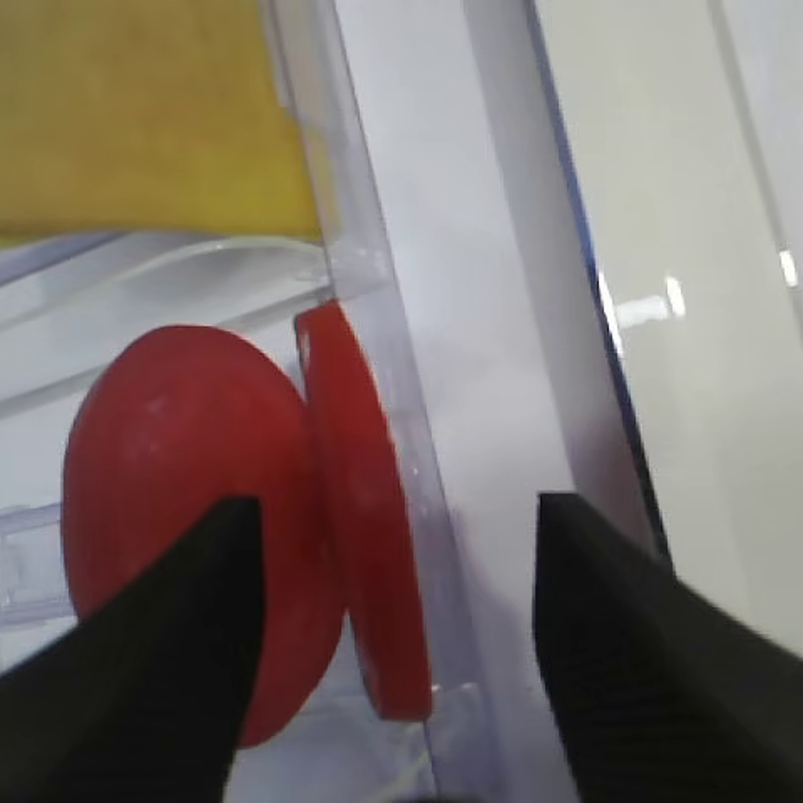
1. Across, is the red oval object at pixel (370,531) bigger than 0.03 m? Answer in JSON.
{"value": false}
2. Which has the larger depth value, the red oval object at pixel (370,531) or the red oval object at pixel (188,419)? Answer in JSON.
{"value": "red oval object at pixel (188,419)"}
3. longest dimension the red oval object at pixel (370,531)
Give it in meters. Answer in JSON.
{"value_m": 0.074}
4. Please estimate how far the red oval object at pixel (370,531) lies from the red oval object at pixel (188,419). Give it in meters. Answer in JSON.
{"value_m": 0.051}
